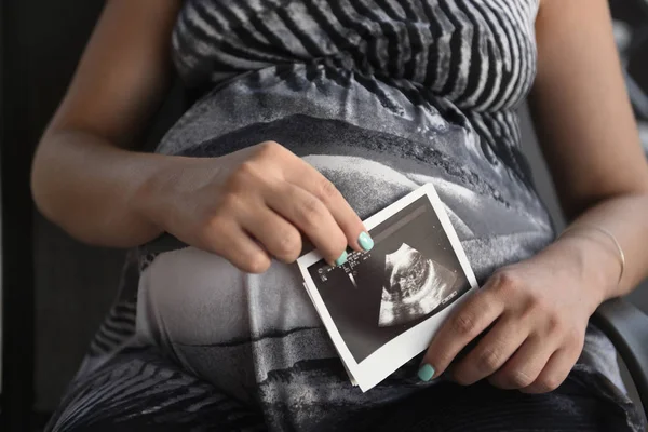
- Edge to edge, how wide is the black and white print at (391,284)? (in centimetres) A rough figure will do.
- ~10 cm
